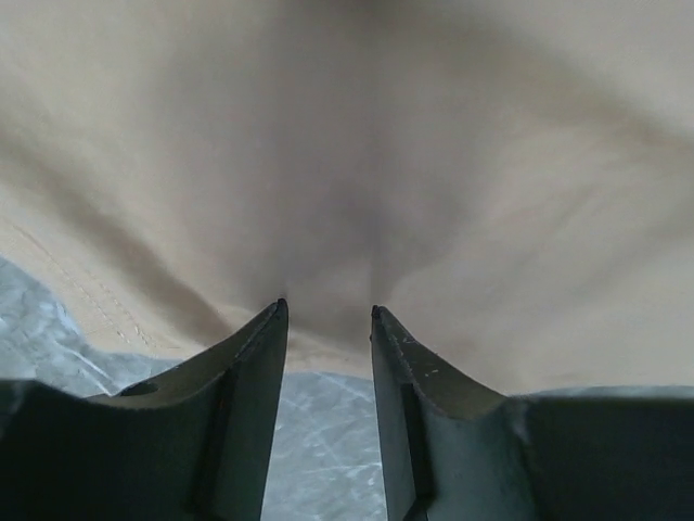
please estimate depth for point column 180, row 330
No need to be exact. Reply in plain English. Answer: It's roughly 164 millimeters from the lens.
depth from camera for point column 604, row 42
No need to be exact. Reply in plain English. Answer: It's roughly 119 millimeters from the lens.
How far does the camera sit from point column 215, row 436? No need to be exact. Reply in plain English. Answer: Point column 215, row 436 sits about 71 millimeters away.
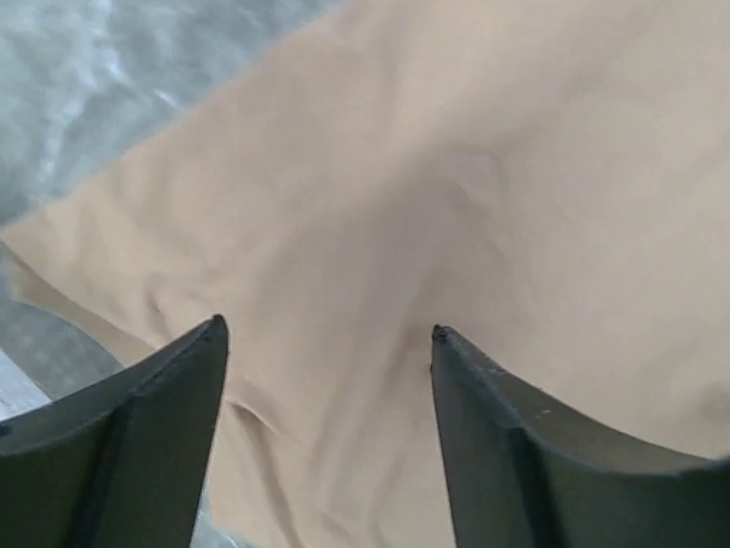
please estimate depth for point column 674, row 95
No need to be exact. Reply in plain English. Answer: It's roughly 317 millimeters from the lens.
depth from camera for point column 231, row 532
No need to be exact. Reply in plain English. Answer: It's roughly 314 millimeters from the lens.
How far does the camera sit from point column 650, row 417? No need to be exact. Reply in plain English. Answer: Point column 650, row 417 sits about 326 millimeters away.
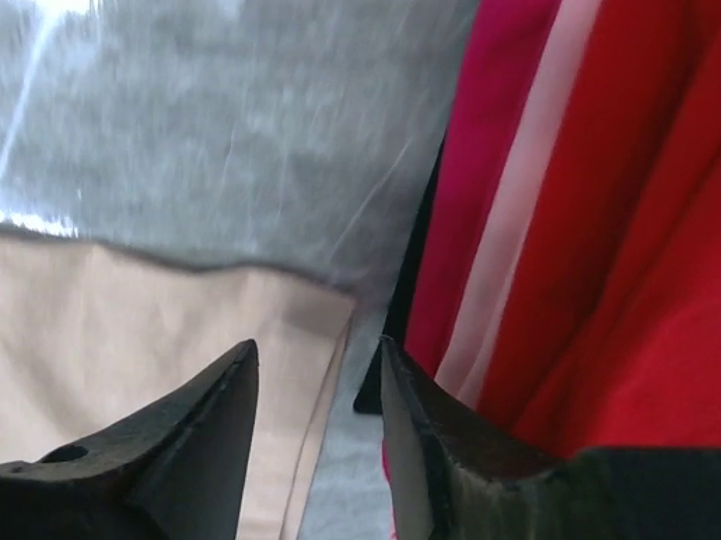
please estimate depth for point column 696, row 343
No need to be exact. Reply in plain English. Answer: It's roughly 91 millimeters from the lens.
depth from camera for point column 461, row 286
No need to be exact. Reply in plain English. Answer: It's roughly 156 millimeters from the lens.
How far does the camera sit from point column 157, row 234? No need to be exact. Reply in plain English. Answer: Point column 157, row 234 sits about 159 millimeters away.
